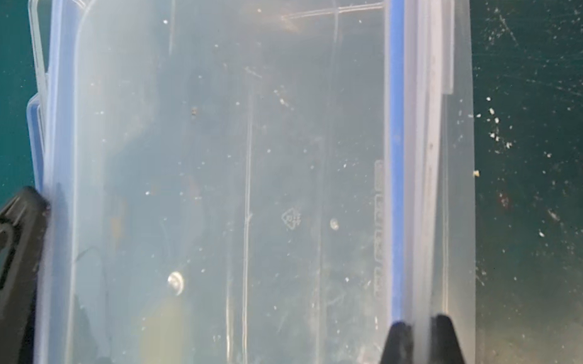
The photo places the point at (84, 61) at a depth of 17 centimeters.
Of the point at (4, 92) and the point at (479, 40), the one sitting further away is the point at (4, 92).
In this photo, of the point at (401, 90) and the point at (206, 87), the more distant one is the point at (206, 87).
The 3D distance between the point at (56, 65) and the point at (118, 133) comes to 3 centimeters.
The z-distance from the camera to the point at (56, 65) is 17 centimeters.
A string stretched from the point at (401, 90) to the point at (479, 40) would measure 9 centimeters.
The distance between the lens and the point at (118, 133) is 18 centimeters.
